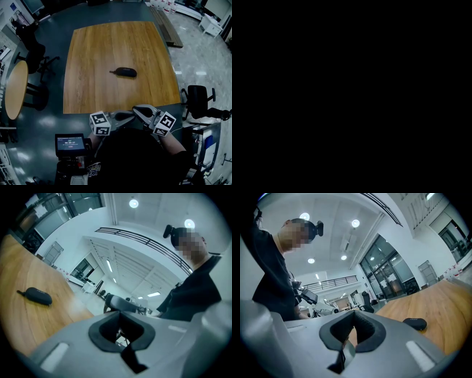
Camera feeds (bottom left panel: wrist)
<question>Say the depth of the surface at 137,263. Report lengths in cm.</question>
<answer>196 centimeters</answer>
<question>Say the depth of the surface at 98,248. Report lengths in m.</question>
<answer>2.71 meters</answer>
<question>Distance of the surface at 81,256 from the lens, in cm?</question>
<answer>264 centimeters</answer>
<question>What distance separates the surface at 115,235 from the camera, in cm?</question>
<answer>162 centimeters</answer>
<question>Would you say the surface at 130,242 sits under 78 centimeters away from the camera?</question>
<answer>no</answer>
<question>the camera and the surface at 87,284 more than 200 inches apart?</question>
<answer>no</answer>
